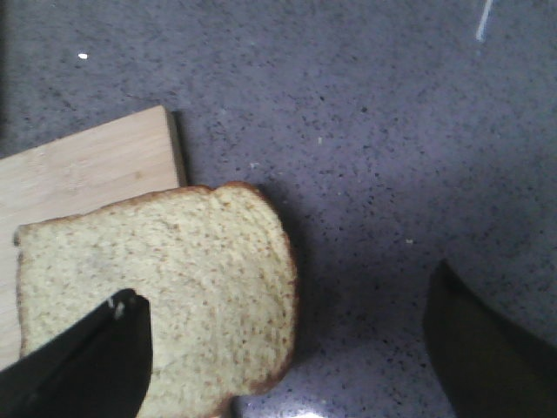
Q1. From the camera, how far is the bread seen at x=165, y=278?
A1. 21.6 centimeters.

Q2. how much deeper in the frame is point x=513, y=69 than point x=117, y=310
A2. 15.3 centimeters.

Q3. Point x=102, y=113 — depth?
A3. 29.1 centimeters.

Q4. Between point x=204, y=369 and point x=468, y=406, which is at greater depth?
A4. Point x=204, y=369.

